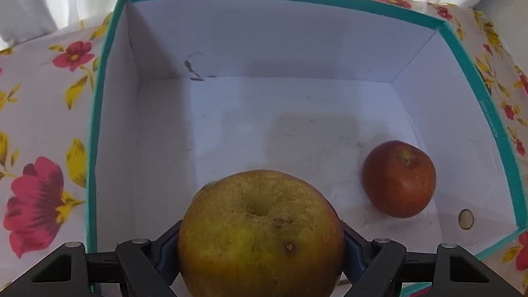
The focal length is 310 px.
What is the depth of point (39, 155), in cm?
22.0
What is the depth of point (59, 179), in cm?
21.6
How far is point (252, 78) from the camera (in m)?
0.291
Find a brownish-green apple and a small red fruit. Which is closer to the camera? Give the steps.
Brownish-green apple: at (262, 240), depth ≈ 9.6 cm
Small red fruit: at (398, 174), depth ≈ 22.7 cm
Comparison: 9.6 < 22.7
Answer: brownish-green apple
